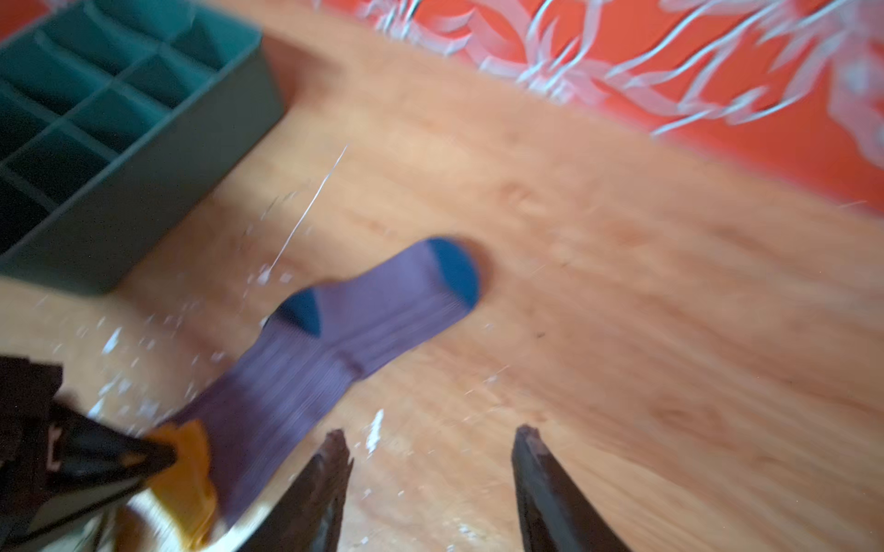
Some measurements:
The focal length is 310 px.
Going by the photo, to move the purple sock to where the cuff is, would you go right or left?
Left.

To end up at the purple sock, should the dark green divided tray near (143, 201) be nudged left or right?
Right.

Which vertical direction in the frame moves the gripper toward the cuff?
Down.

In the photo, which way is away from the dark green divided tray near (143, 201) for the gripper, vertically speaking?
Down.

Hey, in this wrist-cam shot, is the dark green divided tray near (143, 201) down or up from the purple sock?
Up.

